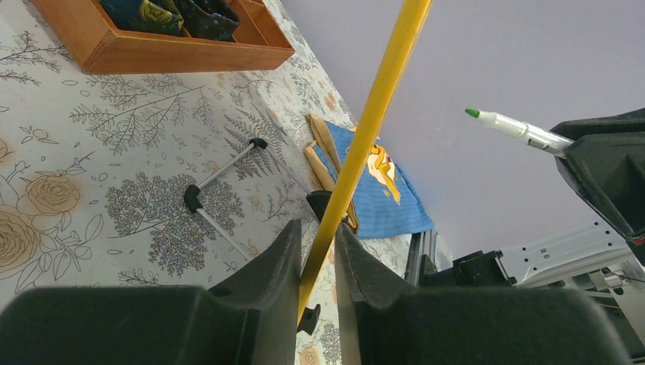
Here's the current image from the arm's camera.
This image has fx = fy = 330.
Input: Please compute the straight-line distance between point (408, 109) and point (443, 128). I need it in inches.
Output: 4.0 inches
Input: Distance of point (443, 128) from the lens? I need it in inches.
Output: 32.7 inches
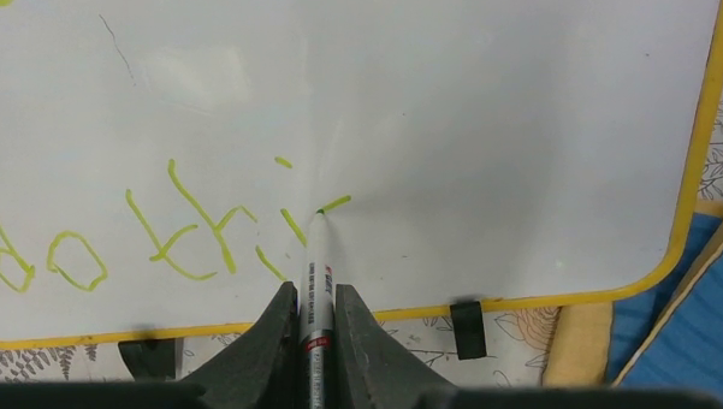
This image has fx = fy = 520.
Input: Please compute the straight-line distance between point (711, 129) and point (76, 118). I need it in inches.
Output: 8.8 inches
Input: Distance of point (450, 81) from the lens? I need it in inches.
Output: 6.9 inches
